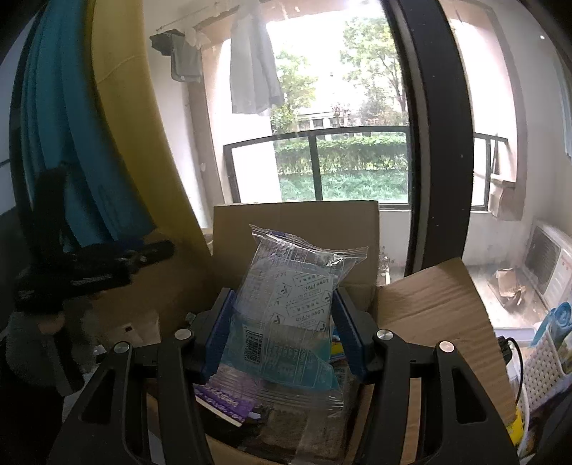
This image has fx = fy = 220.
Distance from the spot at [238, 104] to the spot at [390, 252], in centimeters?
152.1 cm

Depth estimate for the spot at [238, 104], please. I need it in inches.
40.8 in

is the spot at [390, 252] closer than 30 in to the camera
no

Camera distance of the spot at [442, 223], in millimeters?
233 mm

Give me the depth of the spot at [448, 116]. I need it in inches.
7.2 in

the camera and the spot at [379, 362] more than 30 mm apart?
yes

